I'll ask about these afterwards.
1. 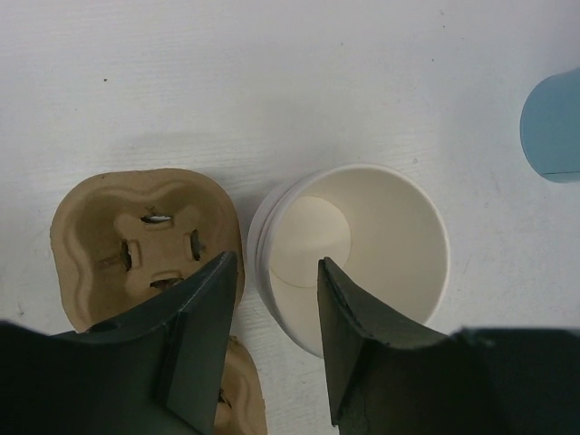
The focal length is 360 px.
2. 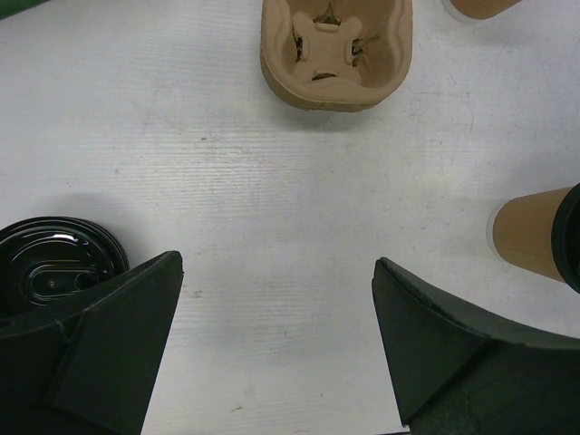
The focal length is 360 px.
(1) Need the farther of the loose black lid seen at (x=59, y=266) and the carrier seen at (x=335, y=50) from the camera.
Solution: carrier
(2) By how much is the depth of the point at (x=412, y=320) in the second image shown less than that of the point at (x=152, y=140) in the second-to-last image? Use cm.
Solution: 16.6
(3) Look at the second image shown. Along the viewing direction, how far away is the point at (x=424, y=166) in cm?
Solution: 32.6
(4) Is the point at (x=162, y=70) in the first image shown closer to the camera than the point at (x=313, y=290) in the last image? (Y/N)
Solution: Y
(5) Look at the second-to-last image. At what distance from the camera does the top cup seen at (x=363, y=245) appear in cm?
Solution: 21.6
